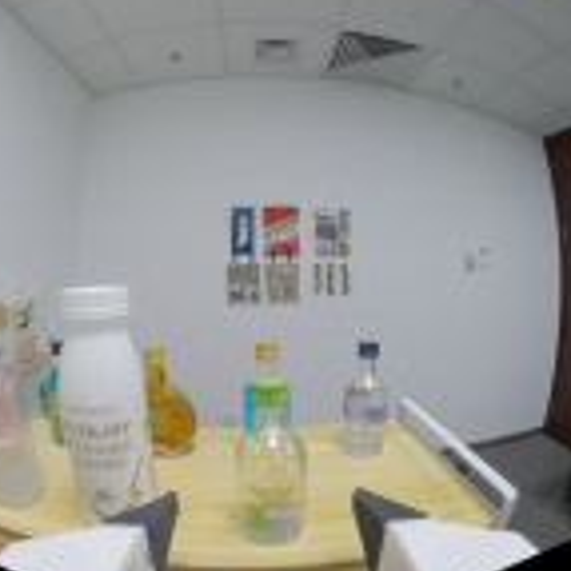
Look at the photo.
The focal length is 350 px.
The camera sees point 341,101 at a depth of 201.2 cm.
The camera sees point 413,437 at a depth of 30.3 cm.
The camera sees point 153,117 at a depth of 190.9 cm.
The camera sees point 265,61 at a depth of 179.7 cm.
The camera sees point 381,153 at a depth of 203.5 cm.
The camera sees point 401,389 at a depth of 205.5 cm.
